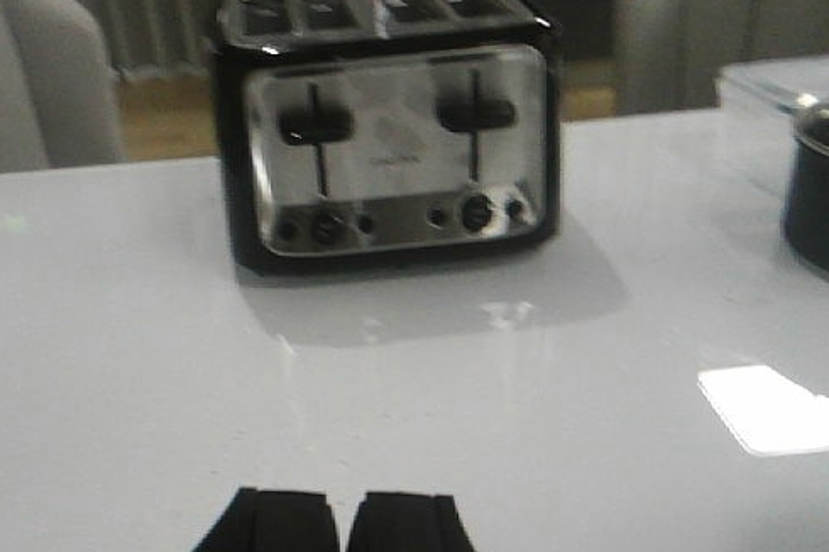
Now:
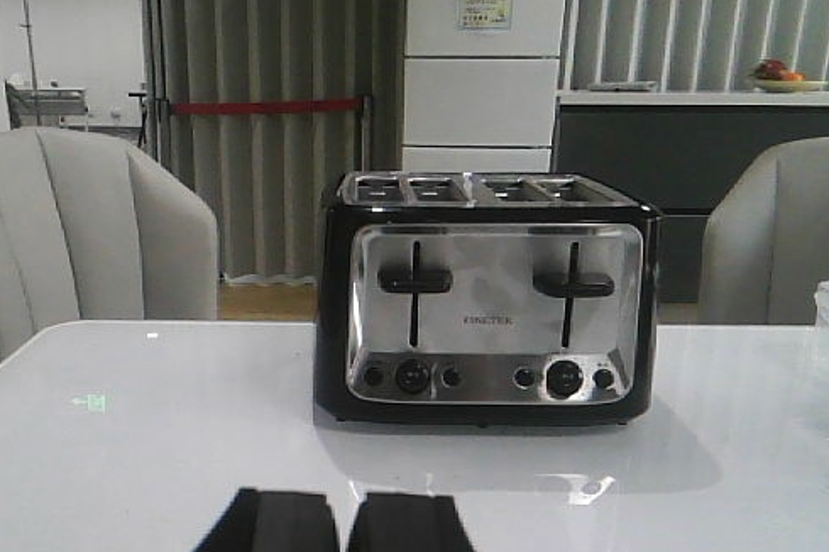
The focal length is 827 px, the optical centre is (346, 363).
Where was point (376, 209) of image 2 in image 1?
[265, 48]
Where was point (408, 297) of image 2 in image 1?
[311, 147]
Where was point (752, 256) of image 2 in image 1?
[667, 15]
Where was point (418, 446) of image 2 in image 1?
[340, 295]
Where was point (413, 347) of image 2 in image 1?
[324, 197]
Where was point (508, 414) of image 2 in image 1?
[425, 254]
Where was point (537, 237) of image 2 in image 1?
[435, 68]
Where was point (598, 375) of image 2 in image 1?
[509, 206]
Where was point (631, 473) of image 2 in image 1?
[548, 297]
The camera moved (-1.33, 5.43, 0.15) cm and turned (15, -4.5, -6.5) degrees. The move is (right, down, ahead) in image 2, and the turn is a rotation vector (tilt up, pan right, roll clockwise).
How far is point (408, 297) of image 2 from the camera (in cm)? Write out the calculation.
In image 1: (311, 147)
Lens distortion: small
With the camera's turn undone = (311, 147) rotated by (-15, 4.5, 6.5) degrees = (388, 369)
Parallax in y = 369 − 297 = 72 px
Pixels from centre = 369 − 363 = 6 px
Depth = (focal length × move down − pixels from centre × move ahead) ÷ parallax = (827 × 5.43 − 6 × 0.15) ÷ 72 = (4490.61 − 0.9) ÷ 72 = 4489.71 ÷ 72 = 62.4 cm
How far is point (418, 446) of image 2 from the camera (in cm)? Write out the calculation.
In image 1: (340, 295)
Lens distortion: small
With the camera's turn undone = (340, 295) rotated by (-15, 4.5, 6.5) degrees = (401, 517)
Parallax in y = 517 − 446 = 71 px
Pixels from centre = 517 − 363 = 154 px
Depth = (focal length × move down − pixels from centre × move ahead) ÷ parallax = (827 × 5.43 − 154 × 0.15) ÷ 71 = (4490.61 − 23.1) ÷ 71 = 4467.51 ÷ 71 = 62.9 cm
